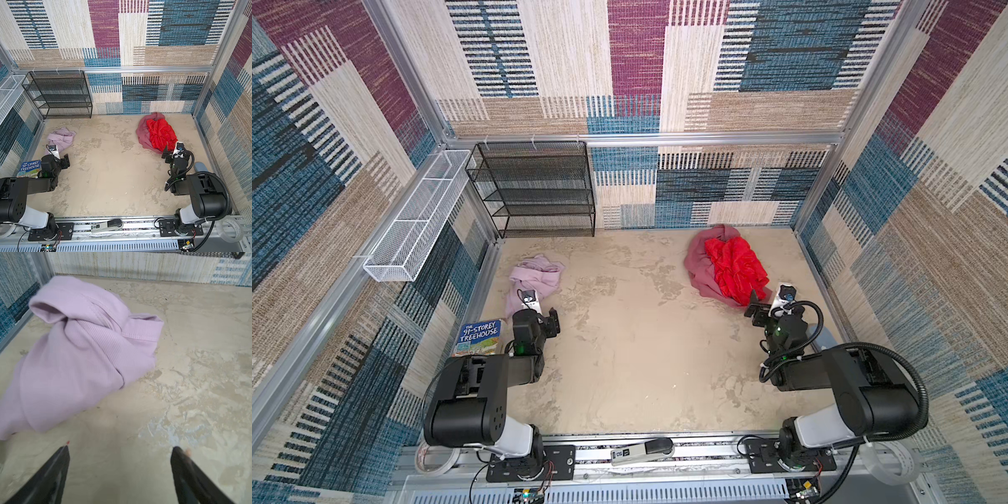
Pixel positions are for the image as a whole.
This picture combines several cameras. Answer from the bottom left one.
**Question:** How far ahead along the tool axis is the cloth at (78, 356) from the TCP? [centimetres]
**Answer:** 6.4 centimetres

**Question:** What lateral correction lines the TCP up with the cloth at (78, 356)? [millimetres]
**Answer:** 37 millimetres to the left

